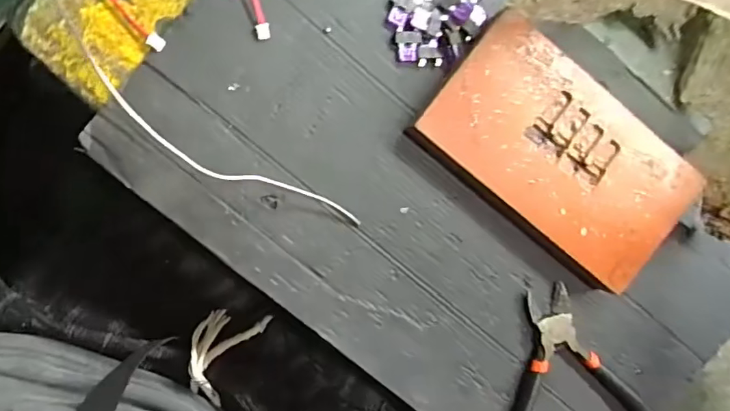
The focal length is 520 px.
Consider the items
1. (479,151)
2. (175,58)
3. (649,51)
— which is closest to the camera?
(175,58)

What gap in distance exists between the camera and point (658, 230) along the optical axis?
0.35 m

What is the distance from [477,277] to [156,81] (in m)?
0.24

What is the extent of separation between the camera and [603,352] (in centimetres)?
36.9

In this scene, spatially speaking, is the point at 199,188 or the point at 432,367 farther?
the point at 432,367

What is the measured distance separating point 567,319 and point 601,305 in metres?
0.03

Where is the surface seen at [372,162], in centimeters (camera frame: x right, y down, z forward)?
(0.3, -2.7, 32.8)

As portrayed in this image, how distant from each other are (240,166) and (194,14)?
9.4 centimetres

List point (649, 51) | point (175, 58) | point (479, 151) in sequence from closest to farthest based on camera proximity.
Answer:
point (175, 58) → point (479, 151) → point (649, 51)

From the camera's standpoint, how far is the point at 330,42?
0.32 meters

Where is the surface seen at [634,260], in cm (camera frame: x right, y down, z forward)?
(16.6, 3.5, 34.9)

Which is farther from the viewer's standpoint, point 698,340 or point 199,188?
point 698,340

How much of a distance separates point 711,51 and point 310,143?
0.868 ft

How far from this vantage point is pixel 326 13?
0.32 metres

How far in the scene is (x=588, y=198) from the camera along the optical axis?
339 millimetres

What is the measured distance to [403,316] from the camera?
1.108ft

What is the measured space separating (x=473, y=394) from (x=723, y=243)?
0.615 ft

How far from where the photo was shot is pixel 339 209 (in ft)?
1.06

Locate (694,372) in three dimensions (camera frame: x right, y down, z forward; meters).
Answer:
(0.222, 0.115, 0.386)

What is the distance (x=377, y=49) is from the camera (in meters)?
0.33

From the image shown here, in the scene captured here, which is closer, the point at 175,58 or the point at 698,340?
the point at 175,58

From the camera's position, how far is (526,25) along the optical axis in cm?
32.1

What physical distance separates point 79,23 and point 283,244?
0.18 m
